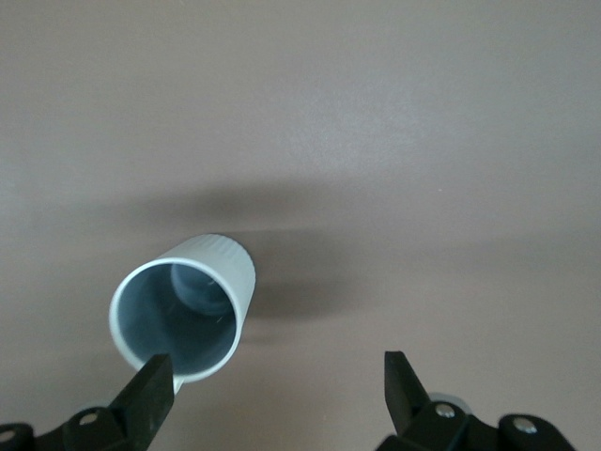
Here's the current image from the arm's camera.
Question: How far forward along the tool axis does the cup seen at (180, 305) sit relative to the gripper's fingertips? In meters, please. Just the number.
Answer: 0.154

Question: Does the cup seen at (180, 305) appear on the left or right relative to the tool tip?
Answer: left

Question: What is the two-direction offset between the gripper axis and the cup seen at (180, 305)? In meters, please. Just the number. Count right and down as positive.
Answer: (-0.095, 0.027)

